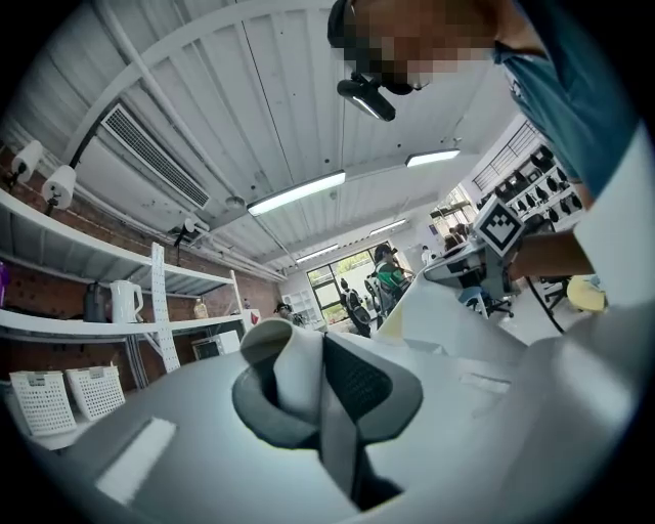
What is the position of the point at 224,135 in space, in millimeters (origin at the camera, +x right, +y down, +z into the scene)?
(-915, -1139, 1053)

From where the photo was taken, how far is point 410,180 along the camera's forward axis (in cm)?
293.5

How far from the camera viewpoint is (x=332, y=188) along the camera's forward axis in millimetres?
2429

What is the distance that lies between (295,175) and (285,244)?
2027mm

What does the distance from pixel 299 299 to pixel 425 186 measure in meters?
4.872

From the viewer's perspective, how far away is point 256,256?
12.025ft

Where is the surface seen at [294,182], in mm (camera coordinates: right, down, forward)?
(-410, -1057, 2005)

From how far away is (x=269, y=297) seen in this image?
427.1 centimetres

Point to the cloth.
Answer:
(292, 359)

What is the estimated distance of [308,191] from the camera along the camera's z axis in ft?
5.624

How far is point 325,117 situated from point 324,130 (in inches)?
6.20

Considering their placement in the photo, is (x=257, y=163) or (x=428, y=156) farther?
(x=428, y=156)

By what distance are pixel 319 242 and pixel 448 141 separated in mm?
3523

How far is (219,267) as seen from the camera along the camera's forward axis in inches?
97.20

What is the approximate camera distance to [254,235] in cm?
282.8

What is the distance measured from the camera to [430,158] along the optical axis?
1.780 metres

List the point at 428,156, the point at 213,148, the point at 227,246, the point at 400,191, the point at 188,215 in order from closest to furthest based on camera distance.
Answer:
the point at 213,148, the point at 188,215, the point at 428,156, the point at 227,246, the point at 400,191

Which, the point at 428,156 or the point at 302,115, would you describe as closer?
the point at 302,115
